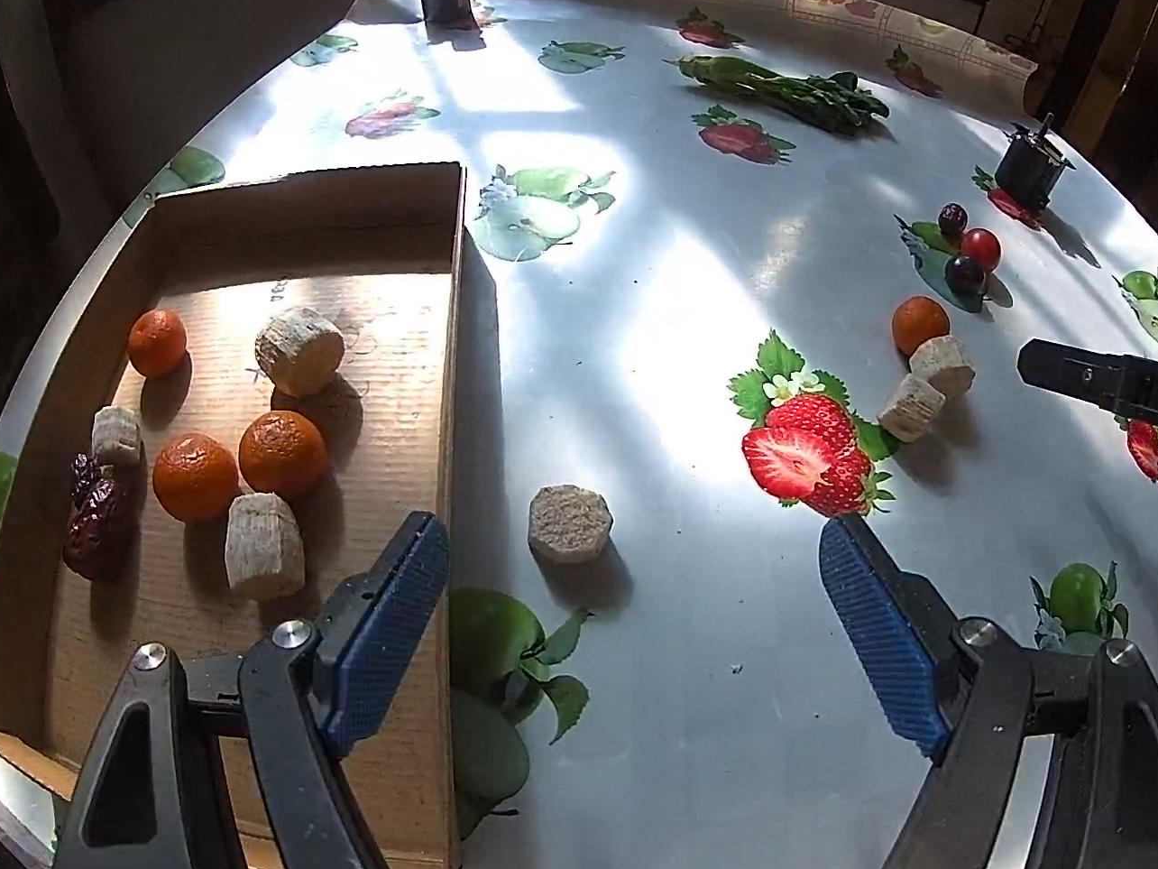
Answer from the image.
[request] Between the pale chunk at column 299, row 347 and the cardboard tray at column 364, row 245, which is further from where the shot was taken?
[a] the pale chunk
[b] the cardboard tray
[reply] b
[request] narrower than 40 millimetres, the beige chunk at column 570, row 522?
[a] No
[b] Yes
[reply] b
[request] Distance between the pale chunk at column 299, row 347 and the cardboard tray at column 364, row 245 please
[a] 96 millimetres
[b] 54 millimetres
[reply] a
[request] Work out how far the beige chunk at column 570, row 522 is from the camera's viewpoint.
[a] 90 millimetres
[b] 172 millimetres
[reply] b
